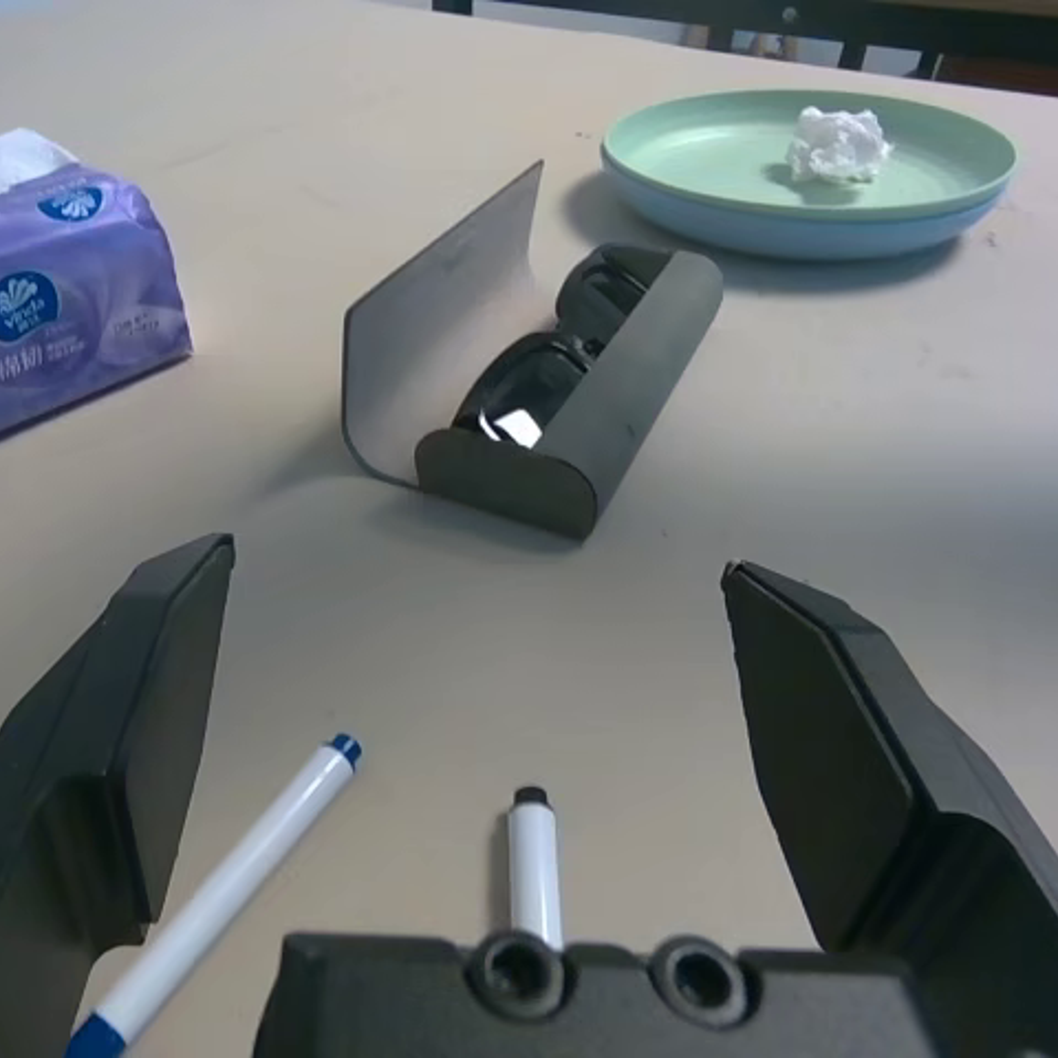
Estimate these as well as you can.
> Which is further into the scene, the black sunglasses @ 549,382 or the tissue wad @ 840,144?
tissue wad
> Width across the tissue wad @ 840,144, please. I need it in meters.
0.047
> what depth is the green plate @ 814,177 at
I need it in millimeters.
451
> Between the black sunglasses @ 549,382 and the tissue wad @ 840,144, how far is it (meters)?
0.279
